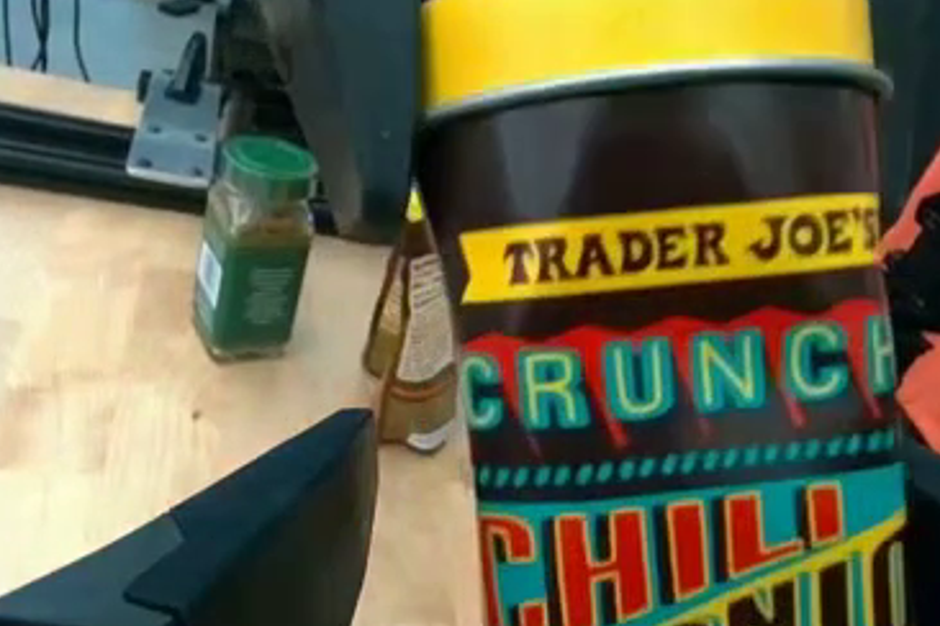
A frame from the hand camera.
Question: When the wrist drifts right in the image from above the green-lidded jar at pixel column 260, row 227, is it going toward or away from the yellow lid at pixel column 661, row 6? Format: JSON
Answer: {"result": "toward"}

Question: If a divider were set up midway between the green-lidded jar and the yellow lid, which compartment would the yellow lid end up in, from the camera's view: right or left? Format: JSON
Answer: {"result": "right"}

